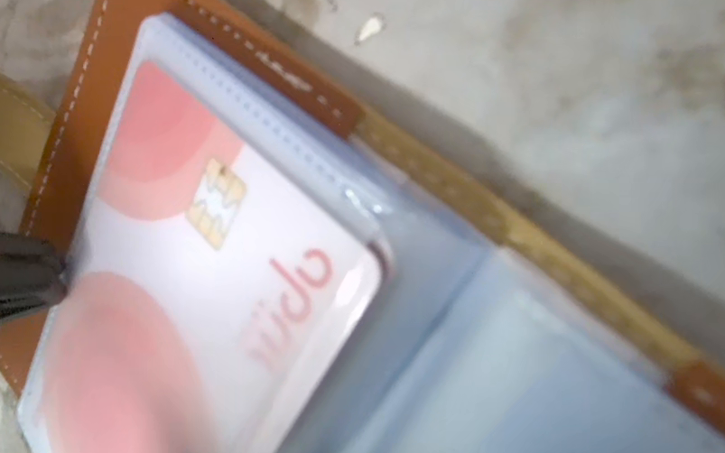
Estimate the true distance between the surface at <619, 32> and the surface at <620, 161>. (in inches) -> 0.5
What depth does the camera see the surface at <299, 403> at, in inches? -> 3.2
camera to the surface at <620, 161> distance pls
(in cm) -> 7.9
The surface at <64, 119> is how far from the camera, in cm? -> 11.3
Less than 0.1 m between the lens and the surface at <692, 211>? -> yes
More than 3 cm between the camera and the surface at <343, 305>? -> yes
